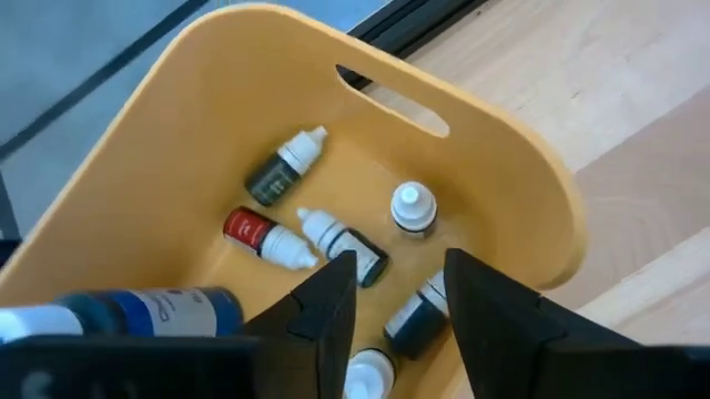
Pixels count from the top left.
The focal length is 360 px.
Out of point (23, 183) and point (607, 175), which one is the farther away?
Answer:
It would be point (23, 183).
Is the yellow-orange tray seen at (521, 200) set back farther from the camera than point (660, 341)? Return a boolean.
Answer:
False
In this picture, how far from the camera is the dark bottle seen at (416, 316)?
Answer:
Its depth is about 149 millimetres.
What is the depth value of point (39, 184)?
Answer:
Around 1254 millimetres.
How far is point (487, 277) from where the picture was taken?
Answer:
About 82 millimetres.
Depth estimate for point (352, 193), please.
Answer:
I'd estimate 178 millimetres.
